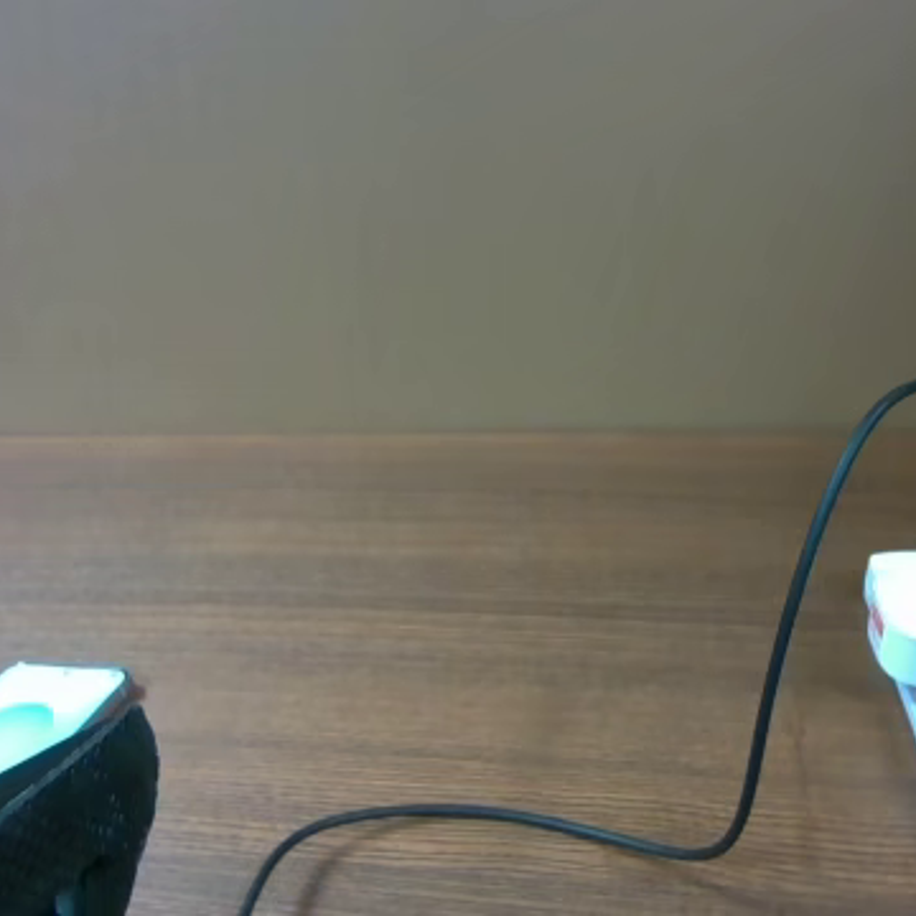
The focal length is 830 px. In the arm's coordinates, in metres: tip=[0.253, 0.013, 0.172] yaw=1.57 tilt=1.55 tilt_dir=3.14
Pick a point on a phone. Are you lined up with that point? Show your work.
Phone: pixel (39, 700)
Going straight down, the gripper lands: below the picture
Offset right in the picture ≈ -0.244 m
Offset up in the picture ≈ 0.218 m
Picture right, in the arm's axes = (cos(yaw), sin(yaw)) = (cos(1.57), sin(1.57)) = (0.001, 1.000)
Picture up, in the arm's axes = (-sin(yaw), cos(yaw)) = (-1.000, 0.001)
Move = offset right × picture right + offset up × picture up = -0.244 × (0.001, 1.000) + 0.218 × (-1.000, 0.001) = (-0.218, -0.244) m
Target = tip + move = (0.253, 0.013) + (-0.218, -0.244) = (0.035, -0.231) m
Length of the move = √((-0.218)² + (-0.244)²) = 0.327 m
Lined up (within 0.02 m)? 0.327 ≥ 0.02, so no
